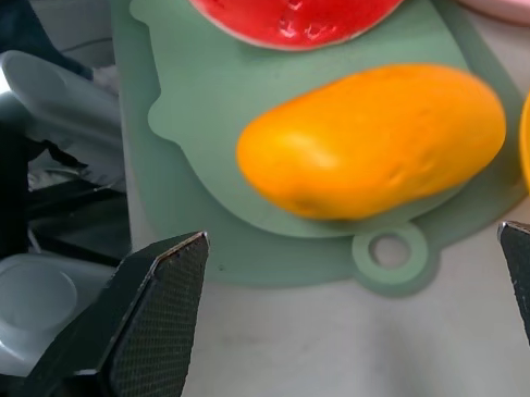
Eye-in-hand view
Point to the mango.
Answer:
column 373, row 140
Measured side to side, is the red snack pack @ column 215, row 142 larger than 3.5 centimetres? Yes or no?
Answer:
The camera can't see the red snack pack from here.
